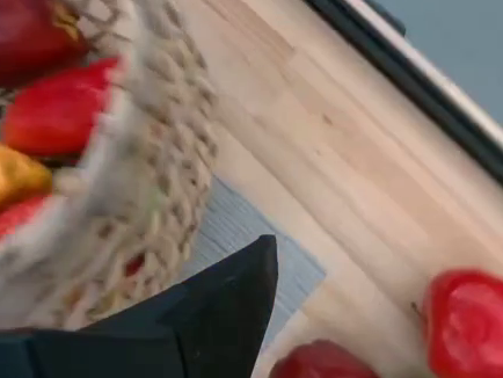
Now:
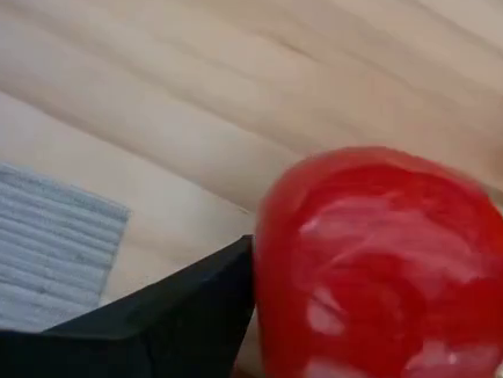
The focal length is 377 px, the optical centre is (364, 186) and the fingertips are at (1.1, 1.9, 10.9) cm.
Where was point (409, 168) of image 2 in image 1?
[490, 277]
